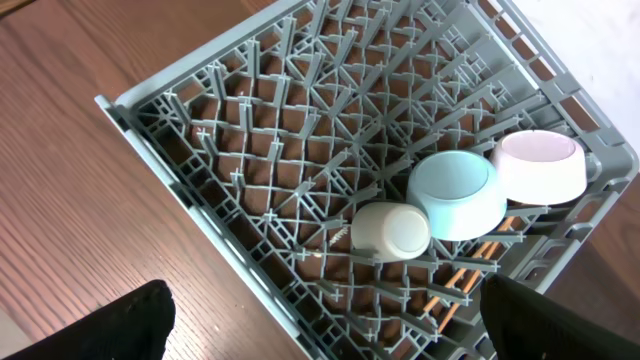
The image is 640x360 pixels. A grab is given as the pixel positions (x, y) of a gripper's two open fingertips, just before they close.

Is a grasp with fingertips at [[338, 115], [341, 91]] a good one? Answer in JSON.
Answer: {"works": false, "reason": "too_narrow"}

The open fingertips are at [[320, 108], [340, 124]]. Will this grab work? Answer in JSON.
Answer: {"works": false, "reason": "slips"}

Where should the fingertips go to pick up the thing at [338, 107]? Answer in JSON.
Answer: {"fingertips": [[329, 95], [350, 110]]}

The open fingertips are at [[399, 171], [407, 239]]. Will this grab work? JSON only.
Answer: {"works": false, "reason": "finger_hits_object"}

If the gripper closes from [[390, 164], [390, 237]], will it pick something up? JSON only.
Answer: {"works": false, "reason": "finger_hits_object"}

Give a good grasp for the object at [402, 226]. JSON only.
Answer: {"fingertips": [[390, 194], [392, 269]]}

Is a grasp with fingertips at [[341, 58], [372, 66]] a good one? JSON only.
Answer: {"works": false, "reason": "slips"}

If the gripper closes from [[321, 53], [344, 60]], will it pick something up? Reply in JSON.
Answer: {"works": false, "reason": "slips"}

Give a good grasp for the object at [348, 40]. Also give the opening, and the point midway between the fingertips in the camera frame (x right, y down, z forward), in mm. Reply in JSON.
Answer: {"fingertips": [[329, 42], [360, 50]], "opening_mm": 47, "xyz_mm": [33, -191, 463]}

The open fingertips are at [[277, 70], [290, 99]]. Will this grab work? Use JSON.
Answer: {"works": false, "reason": "slips"}

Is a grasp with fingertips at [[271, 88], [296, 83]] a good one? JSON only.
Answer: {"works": true}

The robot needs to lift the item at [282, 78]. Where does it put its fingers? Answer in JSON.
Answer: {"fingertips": [[268, 89], [298, 82]]}

